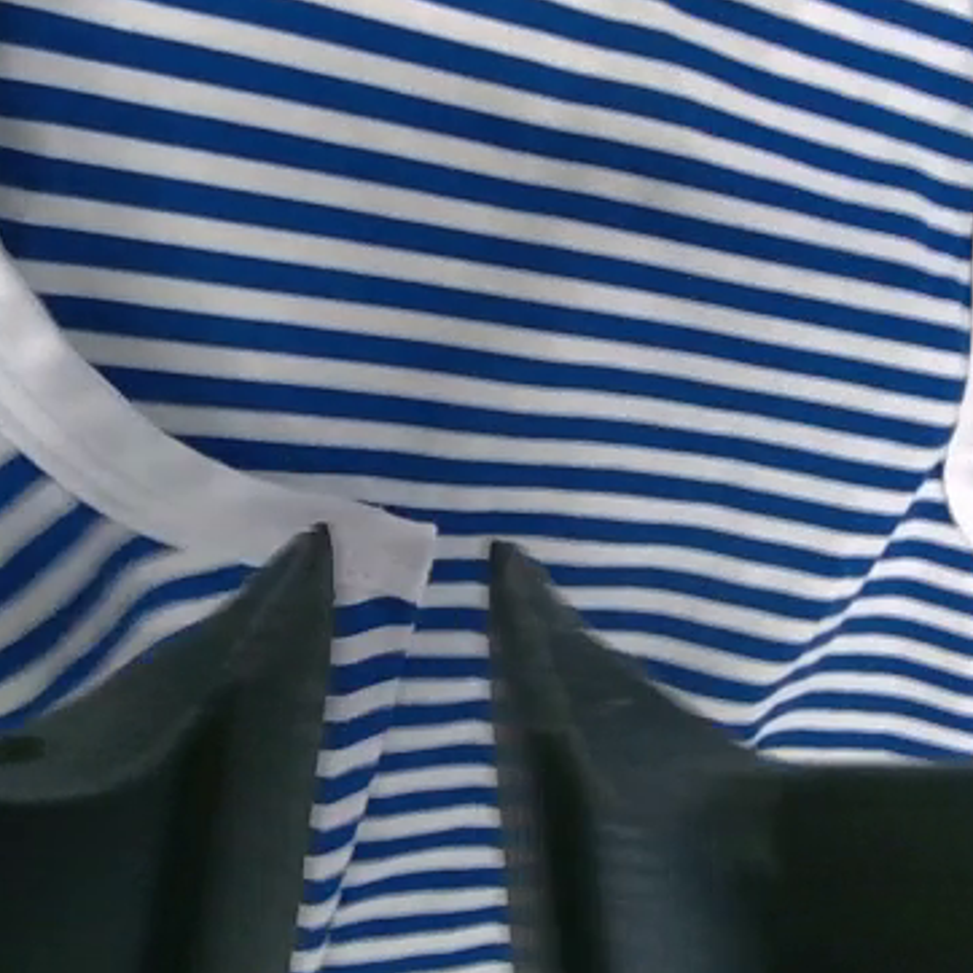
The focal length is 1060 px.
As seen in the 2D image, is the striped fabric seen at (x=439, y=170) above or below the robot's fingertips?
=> above
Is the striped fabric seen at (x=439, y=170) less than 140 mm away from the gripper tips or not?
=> yes
